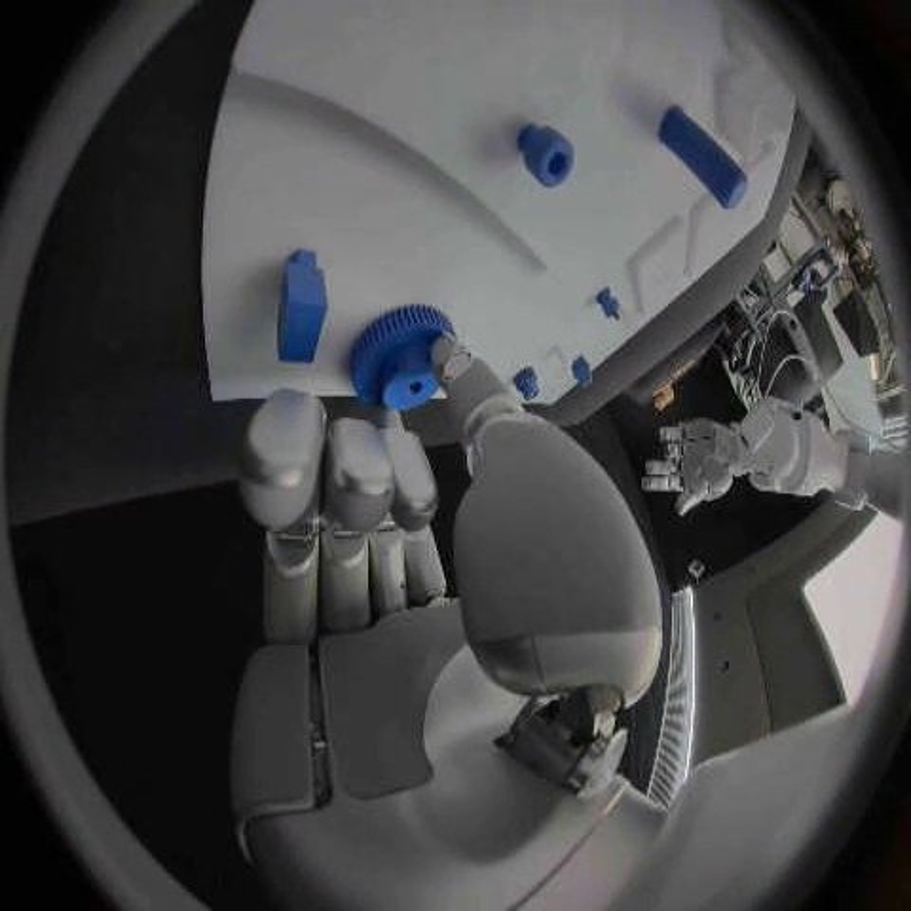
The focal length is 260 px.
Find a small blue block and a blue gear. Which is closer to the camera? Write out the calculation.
Small blue block: at (302, 304), depth ≈ 6.0 cm
Blue gear: at (399, 355), depth ≈ 12.0 cm
Compare the depths: 6.0 < 12.0
Answer: small blue block
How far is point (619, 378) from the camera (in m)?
0.45
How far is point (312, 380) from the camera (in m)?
0.12
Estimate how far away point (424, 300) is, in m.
0.12
